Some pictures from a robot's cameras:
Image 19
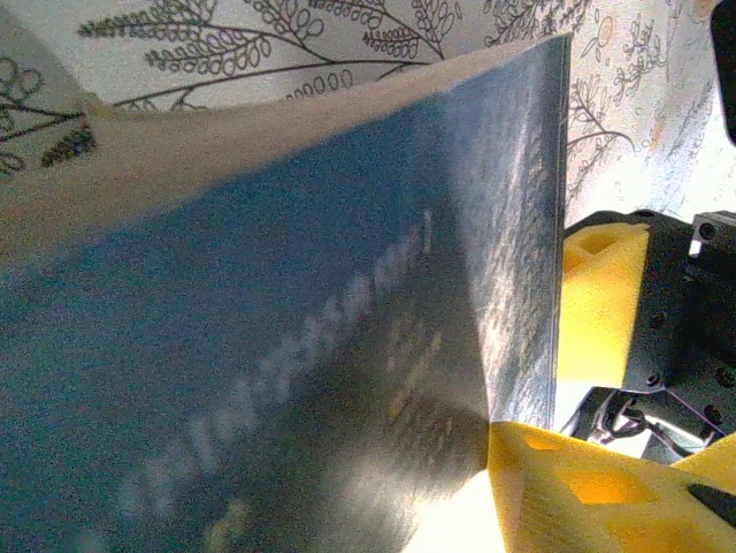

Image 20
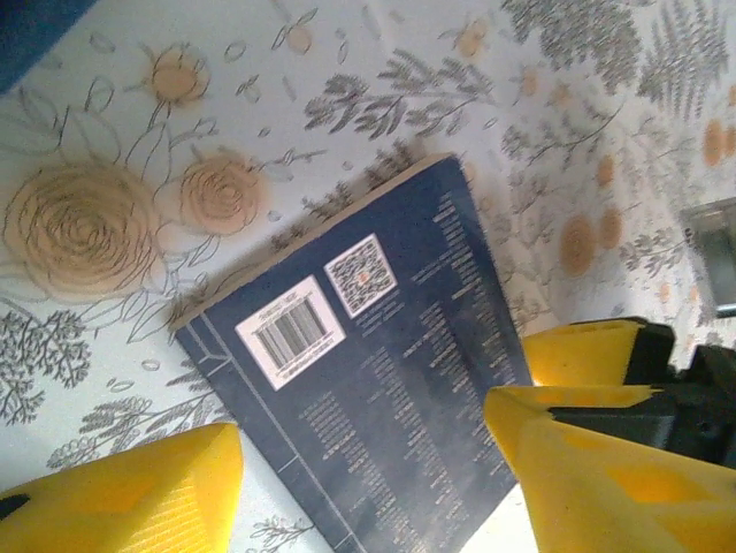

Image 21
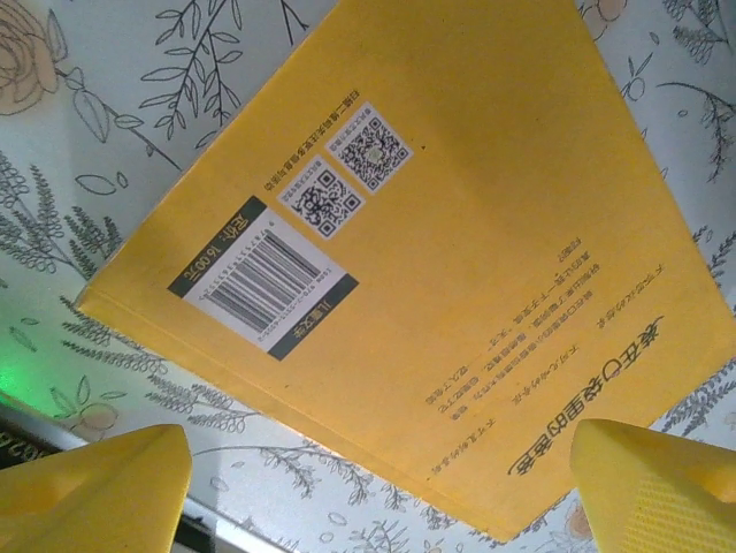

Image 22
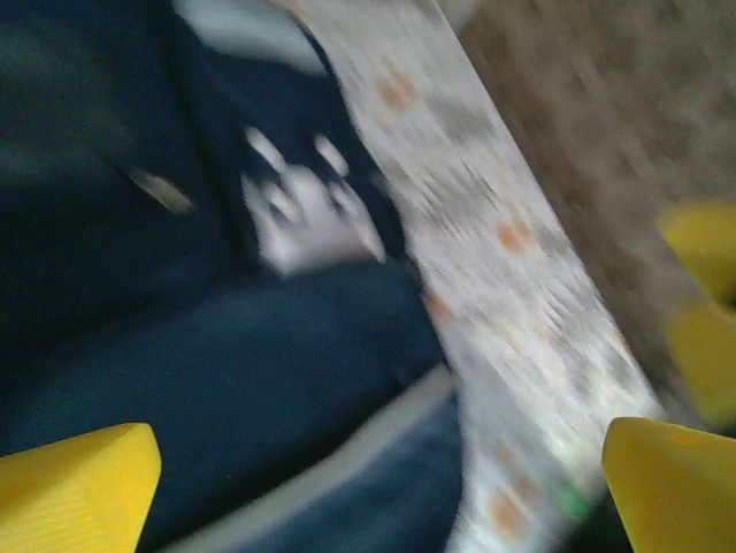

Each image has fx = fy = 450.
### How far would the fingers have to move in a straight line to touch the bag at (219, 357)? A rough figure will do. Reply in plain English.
I estimate 147 mm.

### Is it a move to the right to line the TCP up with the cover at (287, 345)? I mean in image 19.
no

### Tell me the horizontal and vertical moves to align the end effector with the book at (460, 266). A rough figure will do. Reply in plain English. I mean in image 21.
You'd go 25 mm to the right and 16 mm up.

